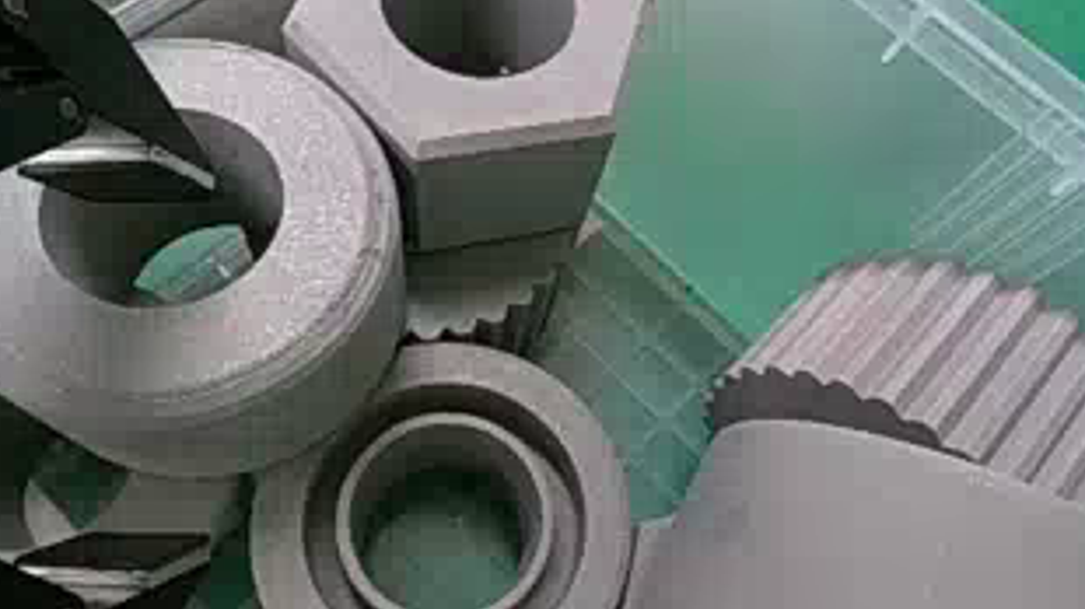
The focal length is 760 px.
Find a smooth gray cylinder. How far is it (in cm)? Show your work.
Position in the image: (204, 386)
Opposite edges: (26, 408), (370, 131)
Apparent size = sqrt((370 - 26)^2 + (408 - 131)^2) = 442 px
True size ≈ 9.3 cm
Distance from the camera = focal length * true size / apparent size = 760 * 9.3 / 442 = 16.0 cm
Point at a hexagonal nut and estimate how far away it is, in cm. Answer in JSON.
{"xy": [467, 36], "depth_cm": 23.3}
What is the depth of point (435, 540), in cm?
23.6
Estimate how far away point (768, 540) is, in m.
0.127
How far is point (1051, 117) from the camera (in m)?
0.157
